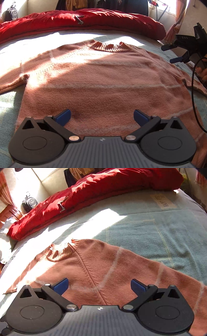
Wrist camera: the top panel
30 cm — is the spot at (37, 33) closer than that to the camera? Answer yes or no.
No.
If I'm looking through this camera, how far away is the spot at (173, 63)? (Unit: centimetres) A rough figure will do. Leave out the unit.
41
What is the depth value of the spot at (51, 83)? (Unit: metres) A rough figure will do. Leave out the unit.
0.18
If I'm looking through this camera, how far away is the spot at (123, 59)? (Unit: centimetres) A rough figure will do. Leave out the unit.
28
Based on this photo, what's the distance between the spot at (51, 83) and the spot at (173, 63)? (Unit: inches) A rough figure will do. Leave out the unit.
22
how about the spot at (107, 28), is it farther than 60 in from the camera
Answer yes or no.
No.
